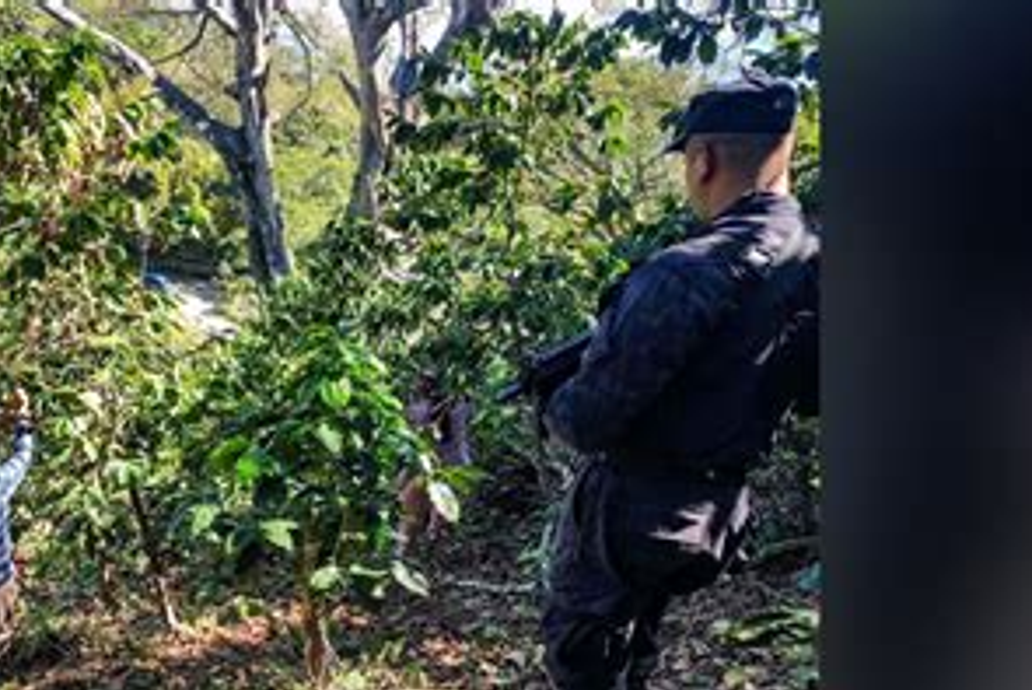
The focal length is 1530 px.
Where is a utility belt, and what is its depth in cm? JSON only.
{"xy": [673, 467], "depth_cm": 290.7}
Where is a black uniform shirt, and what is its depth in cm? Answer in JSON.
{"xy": [701, 345], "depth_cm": 282.6}
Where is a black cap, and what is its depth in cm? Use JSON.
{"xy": [739, 110], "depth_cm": 289.1}
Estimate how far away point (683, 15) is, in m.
3.033
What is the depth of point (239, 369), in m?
3.534
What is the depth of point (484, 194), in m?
3.357
